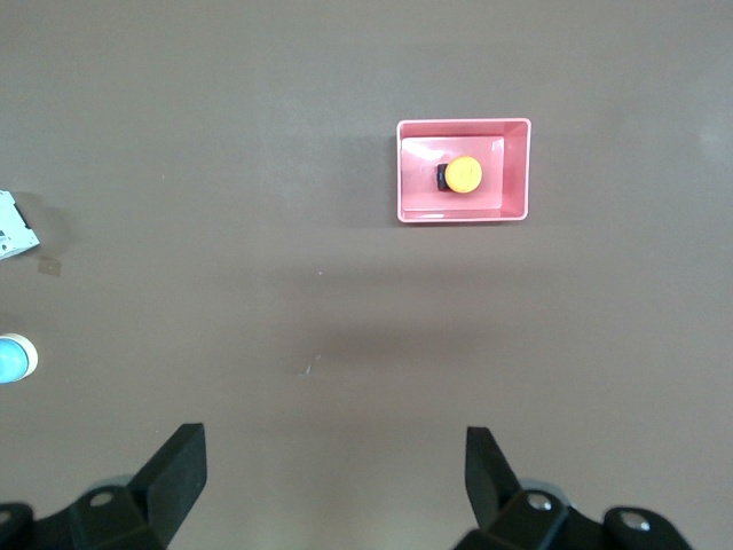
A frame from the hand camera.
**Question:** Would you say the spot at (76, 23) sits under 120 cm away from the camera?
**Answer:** yep

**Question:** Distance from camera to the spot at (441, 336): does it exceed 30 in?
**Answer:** nope

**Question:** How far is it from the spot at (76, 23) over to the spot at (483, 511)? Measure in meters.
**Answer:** 0.663 m

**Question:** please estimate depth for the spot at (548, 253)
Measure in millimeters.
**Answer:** 570 mm

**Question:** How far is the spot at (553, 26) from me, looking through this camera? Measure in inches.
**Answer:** 20.5 in

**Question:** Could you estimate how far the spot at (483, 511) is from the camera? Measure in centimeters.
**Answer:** 12.4 cm

